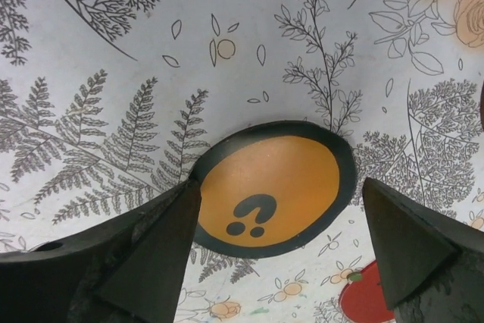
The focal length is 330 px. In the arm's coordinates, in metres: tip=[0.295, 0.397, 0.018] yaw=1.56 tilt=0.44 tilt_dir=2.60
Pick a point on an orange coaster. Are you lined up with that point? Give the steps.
Orange coaster: at (276, 174)
Where the gripper would land: (275, 170)
Error right in the picture ≈ 0.001 m
Error up in the picture ≈ -0.003 m
Picture right, in the arm's axes = (cos(yaw), sin(yaw)) = (cos(1.56), sin(1.56)) = (0.011, 1.000)
Picture up, in the arm's axes = (-sin(yaw), cos(yaw)) = (-1.000, 0.011)
Move = error right × picture right + error up × picture up = 0.001 × (0.011, 1.000) + (-0.003) × (-1.000, 0.011) = (0.003, 0.001) m
Goal = tip + move = (0.295, 0.397) + (0.003, 0.001) = (0.298, 0.398) m
Distance to move = √(0.003² + 0.001²) = 0.003 m
Lined up (within 0.02 m)? 0.003 < 0.02, so yes
